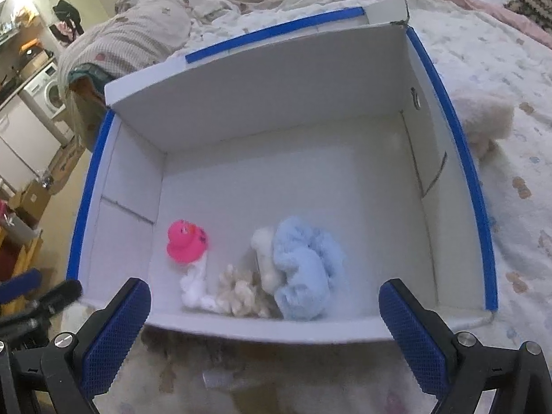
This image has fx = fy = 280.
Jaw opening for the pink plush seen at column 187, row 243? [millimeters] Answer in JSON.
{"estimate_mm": 42}

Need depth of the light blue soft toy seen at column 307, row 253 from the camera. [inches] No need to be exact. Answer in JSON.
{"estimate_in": 9}

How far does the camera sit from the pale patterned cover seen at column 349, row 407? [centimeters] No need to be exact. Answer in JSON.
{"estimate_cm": 18}

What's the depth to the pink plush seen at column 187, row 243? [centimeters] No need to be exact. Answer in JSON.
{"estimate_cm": 28}

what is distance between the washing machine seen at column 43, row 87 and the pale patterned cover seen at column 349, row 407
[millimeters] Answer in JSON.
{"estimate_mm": 3292}

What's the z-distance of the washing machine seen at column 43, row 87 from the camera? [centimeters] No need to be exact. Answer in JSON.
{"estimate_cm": 197}

